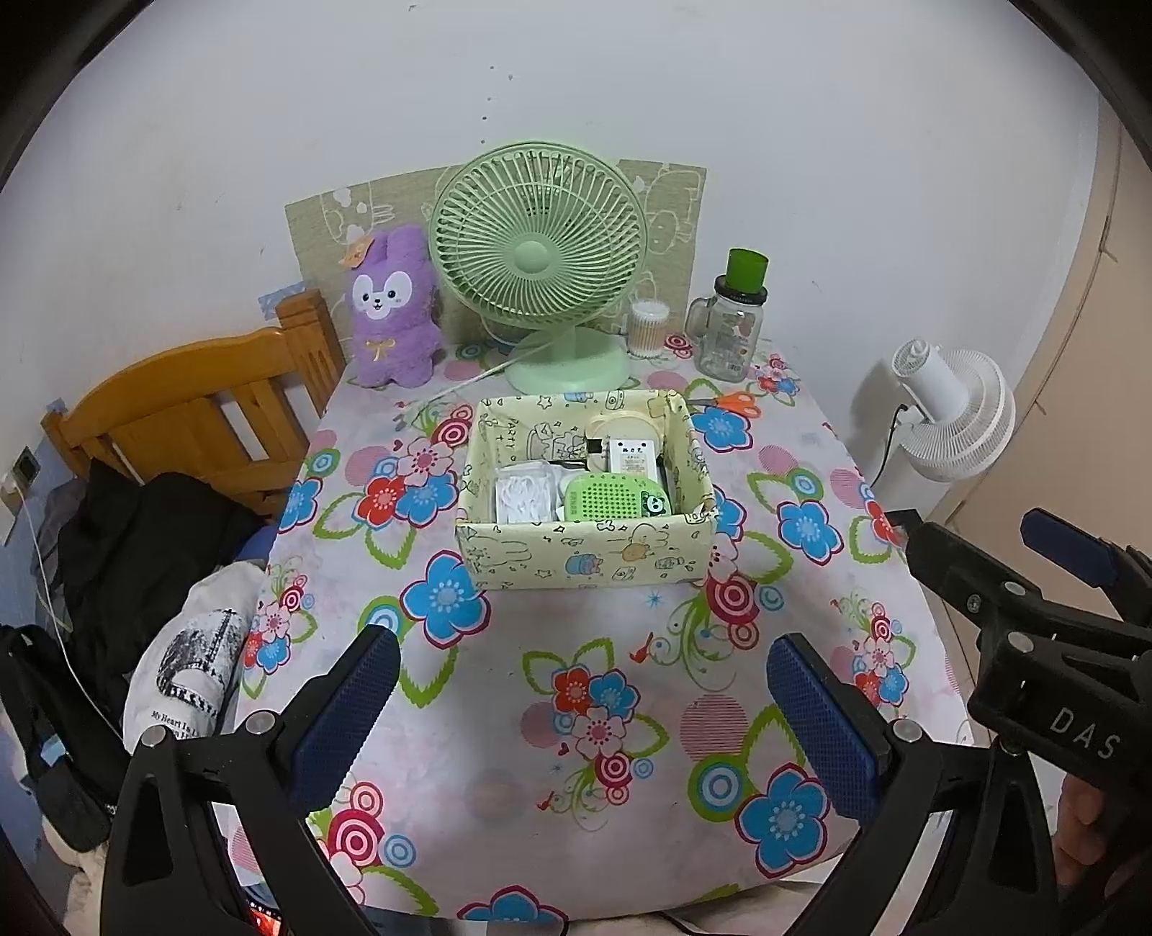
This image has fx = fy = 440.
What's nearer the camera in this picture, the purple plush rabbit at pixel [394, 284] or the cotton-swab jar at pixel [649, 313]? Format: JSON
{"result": "purple plush rabbit"}
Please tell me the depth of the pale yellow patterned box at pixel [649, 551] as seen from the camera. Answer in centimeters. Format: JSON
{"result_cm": 33.8}
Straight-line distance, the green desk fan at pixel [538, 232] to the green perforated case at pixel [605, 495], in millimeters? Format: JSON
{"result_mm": 248}
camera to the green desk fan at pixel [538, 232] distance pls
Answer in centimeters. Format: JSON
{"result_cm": 34.5}
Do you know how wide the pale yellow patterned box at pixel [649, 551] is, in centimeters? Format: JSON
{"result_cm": 19.7}
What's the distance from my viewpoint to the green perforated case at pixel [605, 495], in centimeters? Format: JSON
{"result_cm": 38.0}
